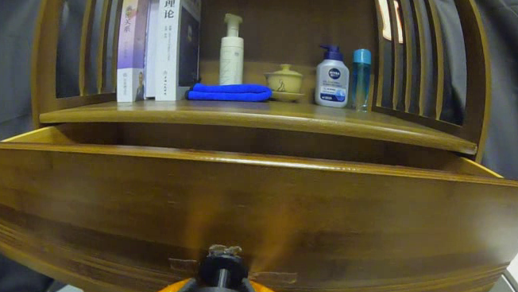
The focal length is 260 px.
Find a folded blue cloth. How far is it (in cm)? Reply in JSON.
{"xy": [230, 92], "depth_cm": 39.8}
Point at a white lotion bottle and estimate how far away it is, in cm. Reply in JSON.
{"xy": [332, 77], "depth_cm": 41.8}
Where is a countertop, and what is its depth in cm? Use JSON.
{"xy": [258, 116], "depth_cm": 22.9}
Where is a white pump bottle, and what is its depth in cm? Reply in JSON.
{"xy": [231, 51], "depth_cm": 41.8}
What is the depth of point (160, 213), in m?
0.13
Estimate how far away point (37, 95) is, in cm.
25.4
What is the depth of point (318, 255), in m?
0.13
